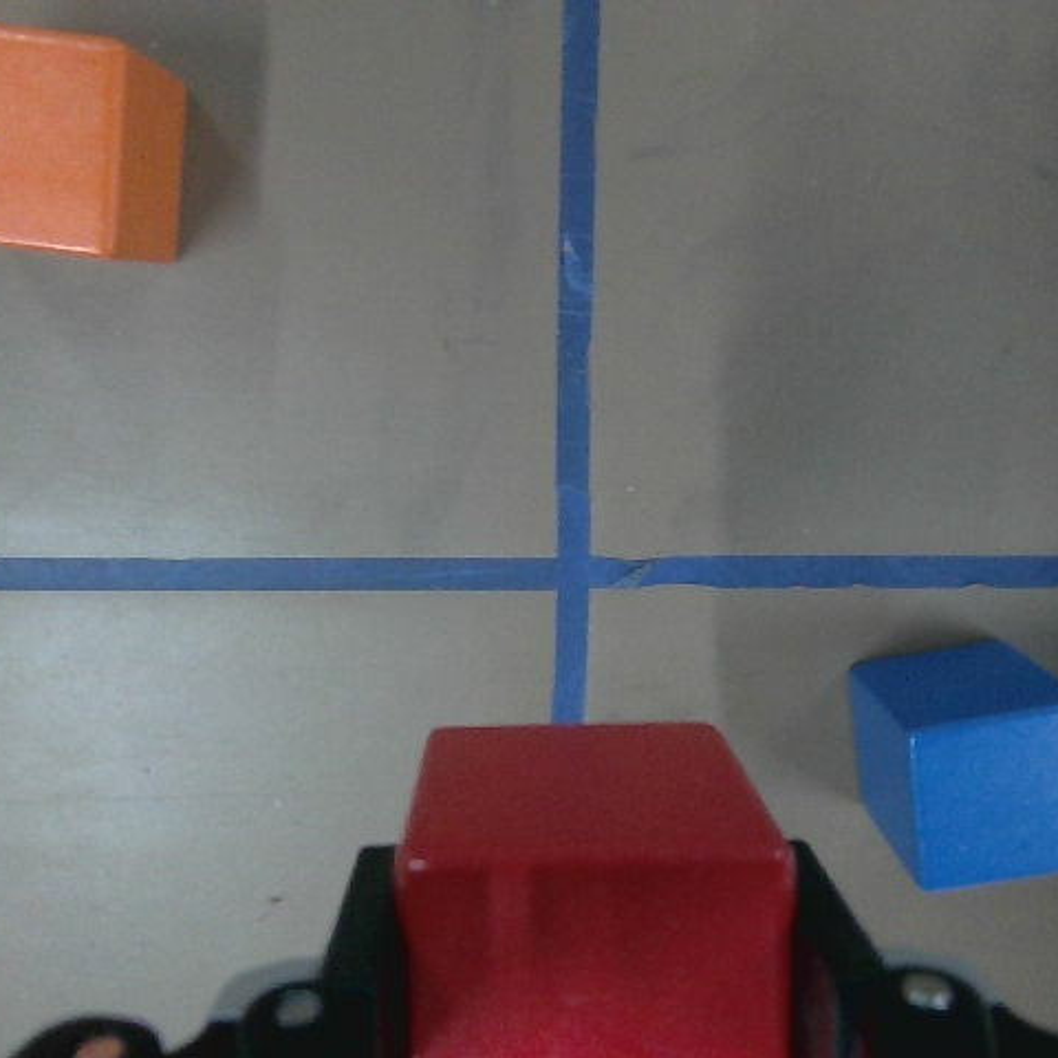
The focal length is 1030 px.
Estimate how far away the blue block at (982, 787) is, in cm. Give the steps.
Physical span ~ 6.6 cm
Endpoints: (963, 649), (996, 880)
Span in pixels = sqrt((996 - 963)**2 + (880 - 649)**2) = 233 px
Distance = focal length * physical span / span in pixels = 1030 * 6.6 / 233 = 29.2 cm
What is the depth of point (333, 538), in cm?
30.6
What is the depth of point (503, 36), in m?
0.275
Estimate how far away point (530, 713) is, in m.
0.318
